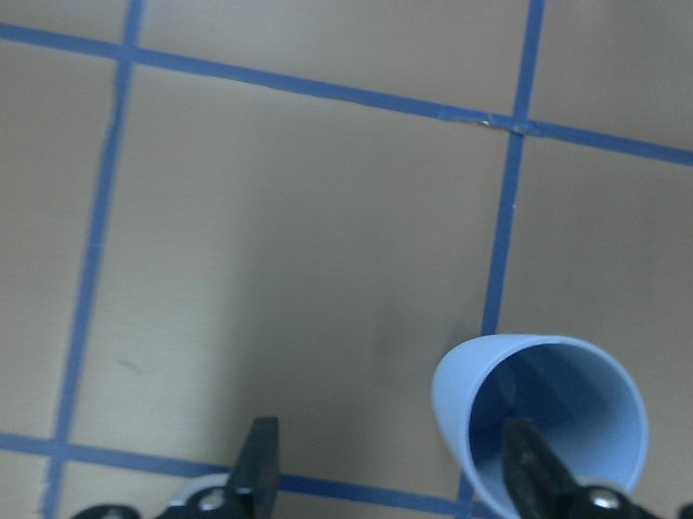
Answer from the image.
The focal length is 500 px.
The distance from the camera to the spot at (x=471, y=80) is 349 mm.
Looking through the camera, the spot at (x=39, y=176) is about 334 mm away.
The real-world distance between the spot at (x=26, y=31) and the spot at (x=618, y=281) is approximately 439 mm.
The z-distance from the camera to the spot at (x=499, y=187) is 346 mm.
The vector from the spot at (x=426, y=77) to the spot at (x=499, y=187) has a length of 92 mm.
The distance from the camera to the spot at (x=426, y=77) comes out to 348 mm.
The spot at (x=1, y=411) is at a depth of 327 mm.
